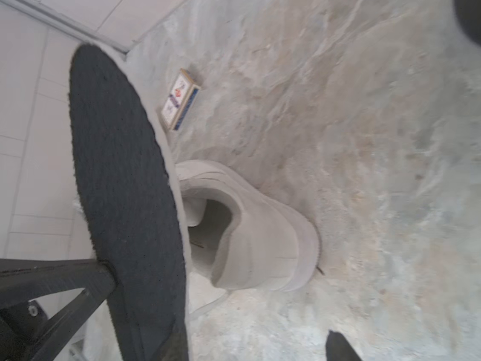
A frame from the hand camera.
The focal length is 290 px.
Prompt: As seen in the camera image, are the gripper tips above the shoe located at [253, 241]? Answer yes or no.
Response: no

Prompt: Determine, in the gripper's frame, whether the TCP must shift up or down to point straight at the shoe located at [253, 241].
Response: down

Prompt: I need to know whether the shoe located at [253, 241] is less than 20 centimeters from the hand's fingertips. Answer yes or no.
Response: yes

